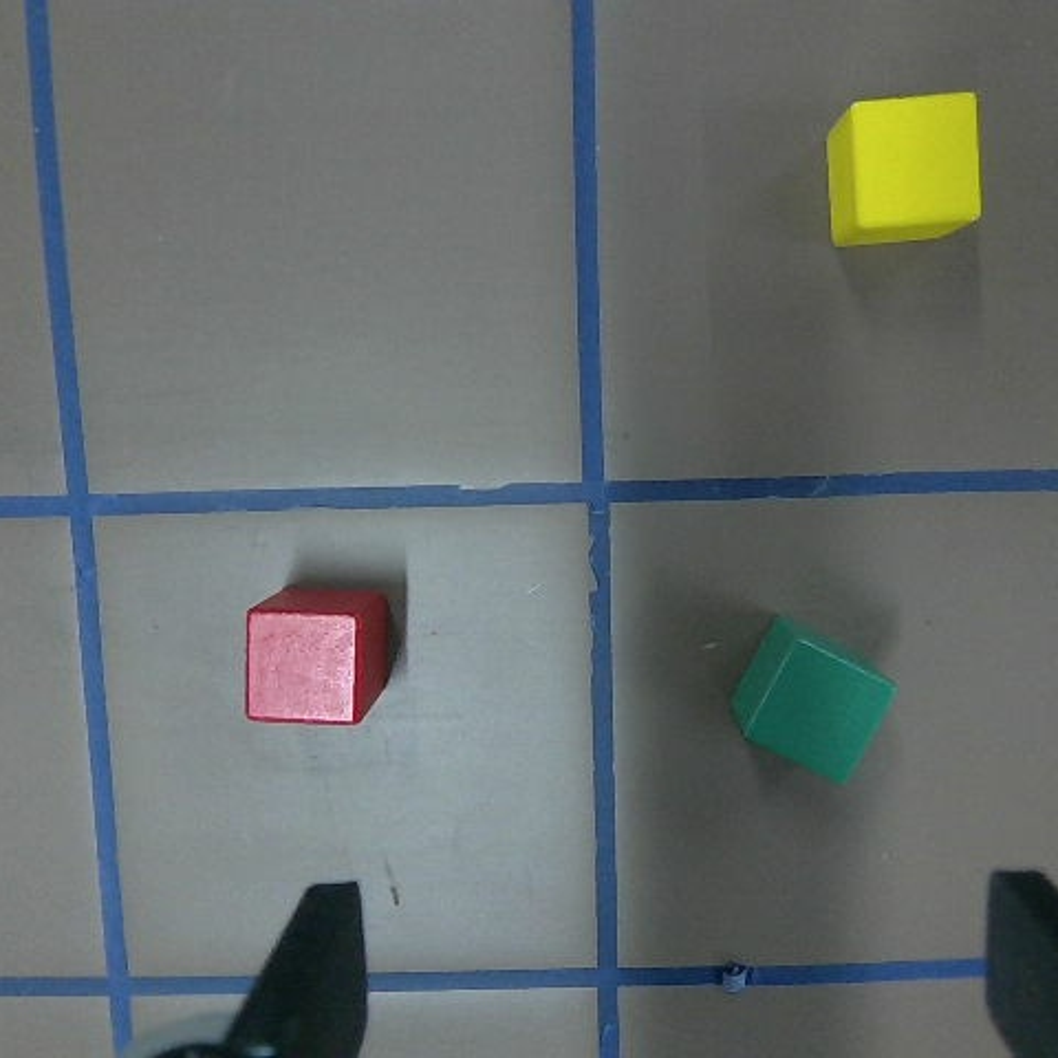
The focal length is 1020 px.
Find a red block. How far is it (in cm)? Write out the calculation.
Pixel: (320, 660)
Edges: (247, 655), (386, 655)
Size in the image = 386 - 247 = 139 px
True size ≈ 6.1 cm
Depth = focal length * true size / size in the image = 1020 * 6.1 / 139 = 44.8 cm
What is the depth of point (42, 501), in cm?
47.2
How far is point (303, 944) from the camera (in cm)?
12.7
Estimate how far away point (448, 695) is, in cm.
48.4
